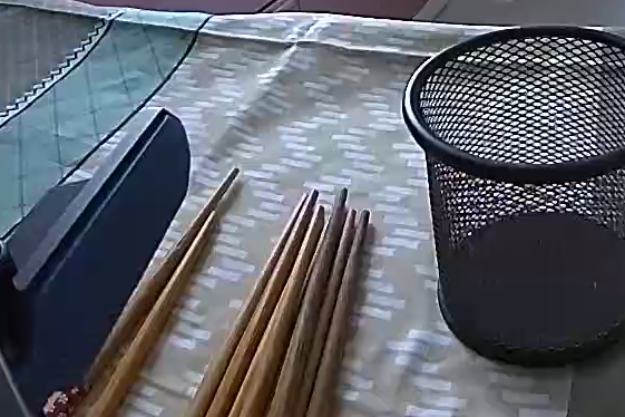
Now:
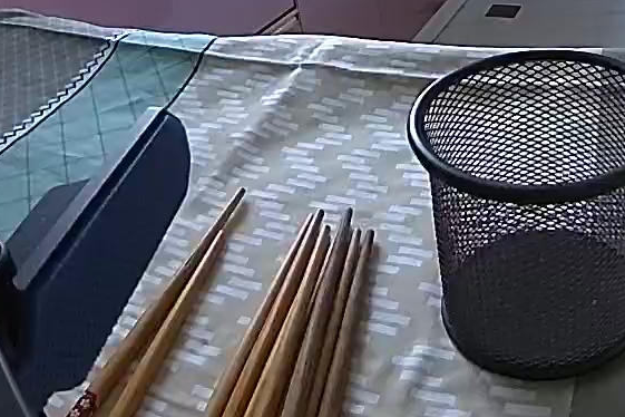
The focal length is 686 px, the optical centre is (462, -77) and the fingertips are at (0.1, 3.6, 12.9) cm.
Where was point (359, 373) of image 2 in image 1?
[353, 358]
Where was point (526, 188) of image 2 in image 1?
[525, 169]
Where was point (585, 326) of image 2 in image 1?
[584, 310]
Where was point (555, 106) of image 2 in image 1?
[554, 83]
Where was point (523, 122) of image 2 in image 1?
[522, 99]
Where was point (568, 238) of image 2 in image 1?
[568, 220]
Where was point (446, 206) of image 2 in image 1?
[442, 187]
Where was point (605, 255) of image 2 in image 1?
[605, 238]
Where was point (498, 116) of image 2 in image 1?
[497, 93]
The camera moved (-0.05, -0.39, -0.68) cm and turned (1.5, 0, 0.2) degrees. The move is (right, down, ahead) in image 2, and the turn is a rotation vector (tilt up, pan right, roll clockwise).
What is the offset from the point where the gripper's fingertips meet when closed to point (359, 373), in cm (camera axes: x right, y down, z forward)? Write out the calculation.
Match in image 1: (353, 358)
Lens distortion: too large to triangulate
Depth by eye ≈ 21.5 cm
Right of the camera ≈ -3.8 cm
Down from the camera ≈ 16.9 cm
From the fingertips = (right, down, depth) - fingertips = (-3.8, 16.9, 21.5) - (0.1, 3.6, 12.9) = (-3.9, 13.3, 8.6) cm
Between the fingers? no
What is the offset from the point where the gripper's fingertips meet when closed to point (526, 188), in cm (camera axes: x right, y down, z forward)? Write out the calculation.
Match in image 1: (525, 169)
Lens distortion: too large to triangulate
Depth by eye ≈ 18.2 cm
Right of the camera ≈ 1.8 cm
Down from the camera ≈ 7.5 cm
From the fingertips = (right, down, depth) - fingertips = (1.8, 7.5, 18.2) - (0.1, 3.6, 12.9) = (1.7, 3.9, 5.3) cm
Between the fingers? no
